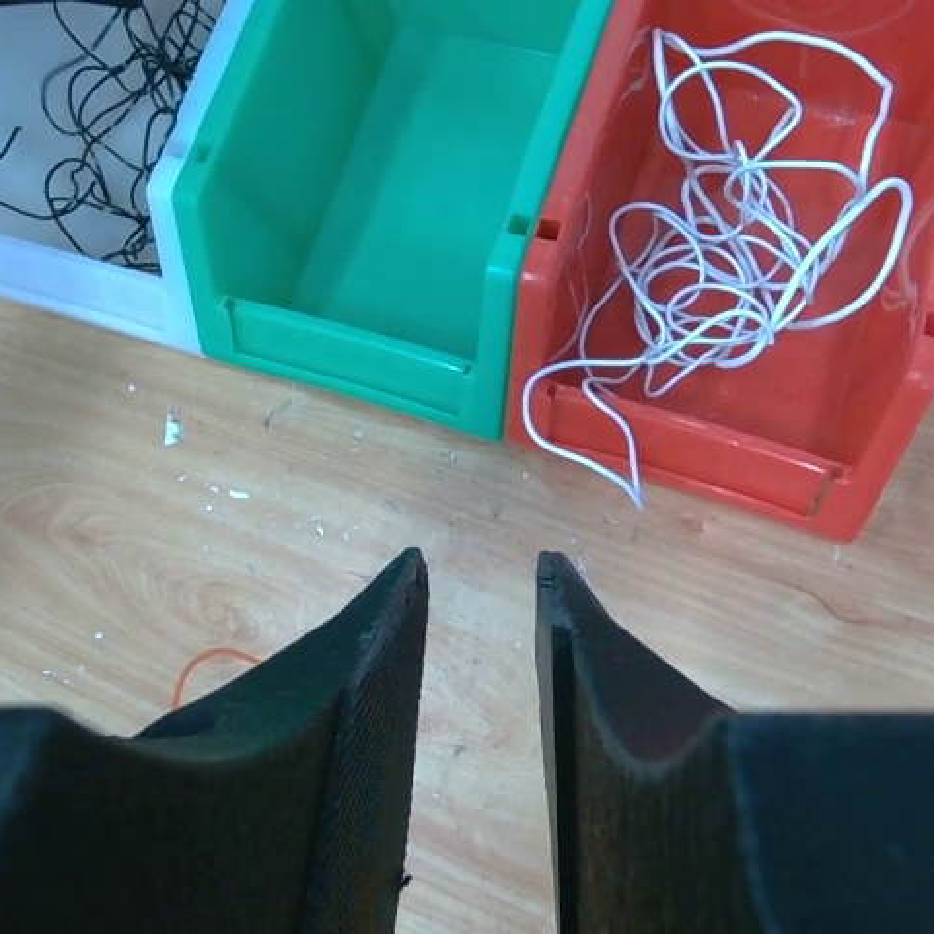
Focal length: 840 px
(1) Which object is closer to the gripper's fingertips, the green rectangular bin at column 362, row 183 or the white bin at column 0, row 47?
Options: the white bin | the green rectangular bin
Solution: the green rectangular bin
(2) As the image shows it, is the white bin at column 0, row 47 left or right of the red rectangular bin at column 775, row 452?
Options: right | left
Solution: left
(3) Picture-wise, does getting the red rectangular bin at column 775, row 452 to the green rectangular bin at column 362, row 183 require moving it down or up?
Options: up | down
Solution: up
